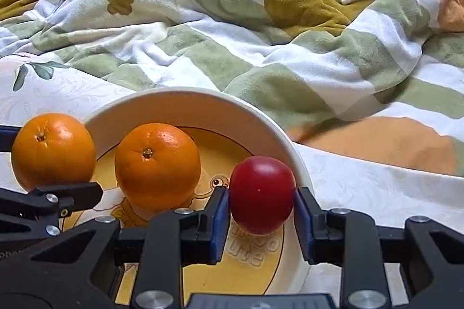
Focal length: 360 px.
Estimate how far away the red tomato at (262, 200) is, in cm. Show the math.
Actual size ≈ 3.1 cm
Edges: (262, 156), (262, 235)
Size in the image = 235 - 156 = 79 px
Distance = focal length * actual size / size in the image = 360 * 3.1 / 79 = 14.1 cm
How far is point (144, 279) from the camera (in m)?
0.064
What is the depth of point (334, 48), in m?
0.485
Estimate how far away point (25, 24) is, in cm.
72.2
